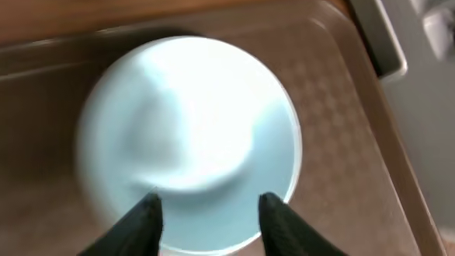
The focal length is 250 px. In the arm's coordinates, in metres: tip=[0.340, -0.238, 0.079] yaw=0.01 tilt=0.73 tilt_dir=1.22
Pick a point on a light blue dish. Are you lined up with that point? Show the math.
Light blue dish: pixel (210, 202)
Going straight down, the gripper lands at: (169, 190)
Offset right in the image ≈ 0.027 m
Offset up in the image ≈ -0.008 m
Image right, in the arm's axes = (cos(yaw), sin(yaw)) = (cos(0.01), sin(0.01)) = (1.000, 0.010)
Image up, in the arm's axes = (-sin(yaw), cos(yaw)) = (-0.010, 1.000)
Move = offset right × image right + offset up × image up = 0.027 × (1.000, 0.010) + (-0.008) × (-0.010, 1.000) = (0.027, -0.008) m
Goal = tip + move = (0.340, -0.238) + (0.027, -0.008) = (0.367, -0.246) m
Distance to move = √(0.027² + (-0.008)²) = 0.028 m
Lined up (within 0.02 m)? 0.028 ≥ 0.02, so no
